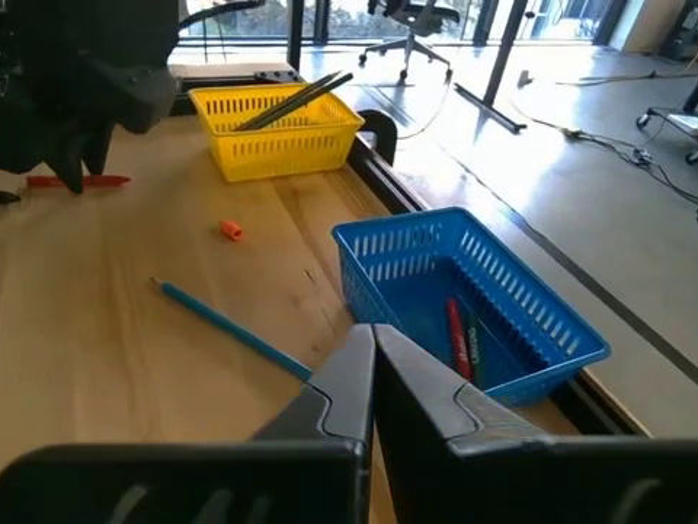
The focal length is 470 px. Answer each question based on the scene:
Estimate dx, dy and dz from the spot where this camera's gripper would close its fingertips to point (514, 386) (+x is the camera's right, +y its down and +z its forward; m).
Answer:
(0.077, 0.045, 0.133)

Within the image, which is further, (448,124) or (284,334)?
(448,124)

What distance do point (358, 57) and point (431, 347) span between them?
11.400ft

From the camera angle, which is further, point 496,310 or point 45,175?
point 45,175

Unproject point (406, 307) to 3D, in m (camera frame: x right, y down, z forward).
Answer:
(0.042, 0.034, 0.349)

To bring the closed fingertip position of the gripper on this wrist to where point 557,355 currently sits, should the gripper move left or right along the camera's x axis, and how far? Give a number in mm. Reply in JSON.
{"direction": "right", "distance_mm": 124}

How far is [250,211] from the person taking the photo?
42.0cm

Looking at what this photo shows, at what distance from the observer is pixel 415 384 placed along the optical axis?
7.5 cm

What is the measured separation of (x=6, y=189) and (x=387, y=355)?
441 millimetres

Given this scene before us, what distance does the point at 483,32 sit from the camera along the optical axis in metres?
3.67

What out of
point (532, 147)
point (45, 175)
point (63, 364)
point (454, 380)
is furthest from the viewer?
point (532, 147)

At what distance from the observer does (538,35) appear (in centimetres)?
414.5

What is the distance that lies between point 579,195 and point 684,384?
1.12 metres

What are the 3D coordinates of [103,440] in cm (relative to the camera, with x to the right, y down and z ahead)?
(-12.9, 9.4, 24.2)

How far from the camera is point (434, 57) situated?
3443mm

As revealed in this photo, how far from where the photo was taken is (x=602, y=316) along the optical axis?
167.5 cm

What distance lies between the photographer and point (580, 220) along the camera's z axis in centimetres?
216.9

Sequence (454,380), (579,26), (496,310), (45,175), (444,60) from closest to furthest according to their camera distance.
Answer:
(454,380)
(496,310)
(45,175)
(444,60)
(579,26)

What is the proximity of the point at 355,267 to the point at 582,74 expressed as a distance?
4.20m

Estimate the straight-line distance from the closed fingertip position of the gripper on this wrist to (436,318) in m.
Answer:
0.24

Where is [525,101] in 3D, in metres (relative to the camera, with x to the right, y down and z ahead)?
(1.218, -1.111, 3.294)

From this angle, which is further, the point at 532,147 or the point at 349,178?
the point at 532,147

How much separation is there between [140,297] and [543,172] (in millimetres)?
2518

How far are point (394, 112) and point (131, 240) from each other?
2.68 metres

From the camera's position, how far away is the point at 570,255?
1.94m

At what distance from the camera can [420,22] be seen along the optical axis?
3.31m

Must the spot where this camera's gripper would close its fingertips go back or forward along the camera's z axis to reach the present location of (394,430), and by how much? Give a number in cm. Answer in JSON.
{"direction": "back", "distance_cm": 2.7}
